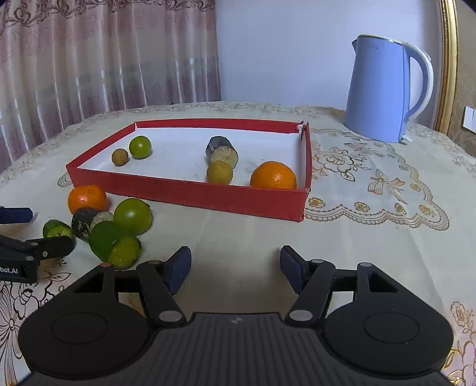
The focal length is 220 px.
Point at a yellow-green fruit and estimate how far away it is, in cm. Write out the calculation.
Position in the image: (219, 172)
Edge pixels: (206, 170), (233, 174)
Apparent size = √((233 - 206)² + (174 - 170)²) = 27 px
Actual size ≈ 2.9 cm
Distance = focal length · actual size / apparent size = 220 · 2.9 / 27 = 23.6 cm
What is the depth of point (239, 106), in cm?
58.9
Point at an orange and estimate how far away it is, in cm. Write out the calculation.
Position in the image: (271, 175)
Edge pixels: (252, 174), (294, 175)
Apparent size = √((294 - 252)² + (175 - 174)²) = 42 px
Actual size ≈ 4.0 cm
Distance = focal length · actual size / apparent size = 220 · 4.0 / 42 = 21.0 cm
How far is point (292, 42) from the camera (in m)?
0.90
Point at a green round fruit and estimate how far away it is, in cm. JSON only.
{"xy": [133, 213], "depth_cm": 17.8}
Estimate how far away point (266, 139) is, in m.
0.35
